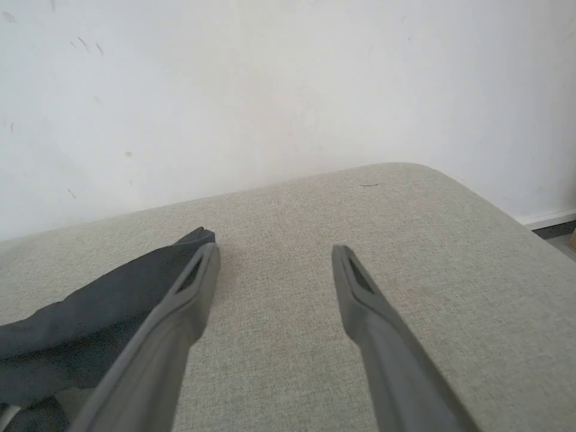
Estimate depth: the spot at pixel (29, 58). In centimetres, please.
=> 36.7
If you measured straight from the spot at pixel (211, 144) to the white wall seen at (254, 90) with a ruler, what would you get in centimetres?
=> 11.1
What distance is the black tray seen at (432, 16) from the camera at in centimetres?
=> Black tray not visible
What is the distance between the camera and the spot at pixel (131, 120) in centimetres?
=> 43.9
